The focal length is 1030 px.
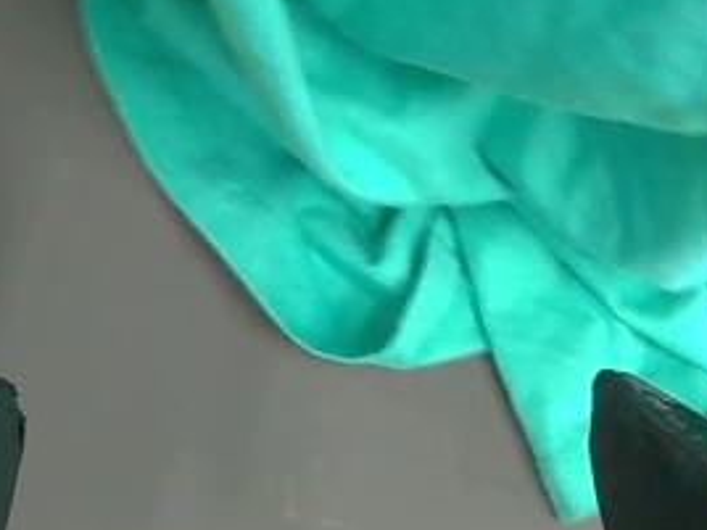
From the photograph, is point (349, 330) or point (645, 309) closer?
point (349, 330)

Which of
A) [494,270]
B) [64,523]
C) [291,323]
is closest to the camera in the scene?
[64,523]

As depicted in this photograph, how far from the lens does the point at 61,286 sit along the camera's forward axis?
0.271 metres

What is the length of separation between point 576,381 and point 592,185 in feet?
0.263

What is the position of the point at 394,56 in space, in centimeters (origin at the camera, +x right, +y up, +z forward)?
(0.9, 4.6, 22.8)

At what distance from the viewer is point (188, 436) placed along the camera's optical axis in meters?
0.278

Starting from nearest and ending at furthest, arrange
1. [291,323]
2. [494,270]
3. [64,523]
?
[64,523] < [291,323] < [494,270]

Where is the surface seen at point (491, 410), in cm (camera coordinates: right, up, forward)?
(4.2, -4.5, 32.1)

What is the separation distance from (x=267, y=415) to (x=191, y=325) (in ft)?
0.109

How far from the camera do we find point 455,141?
0.867ft

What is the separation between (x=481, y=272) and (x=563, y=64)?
0.134 meters

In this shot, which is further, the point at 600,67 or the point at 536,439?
the point at 536,439

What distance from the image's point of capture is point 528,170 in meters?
0.272

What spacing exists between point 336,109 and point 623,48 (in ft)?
0.289

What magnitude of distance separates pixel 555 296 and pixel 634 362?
34 mm

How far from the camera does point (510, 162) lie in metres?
0.273

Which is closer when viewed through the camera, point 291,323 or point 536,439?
point 291,323

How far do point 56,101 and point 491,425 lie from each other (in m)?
0.161

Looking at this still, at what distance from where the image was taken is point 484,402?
320mm

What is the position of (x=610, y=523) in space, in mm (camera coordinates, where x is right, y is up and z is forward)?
(35, -35, 141)

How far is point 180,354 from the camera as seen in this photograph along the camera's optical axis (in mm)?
282

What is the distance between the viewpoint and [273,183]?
0.960 ft

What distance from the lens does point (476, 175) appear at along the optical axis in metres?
0.276
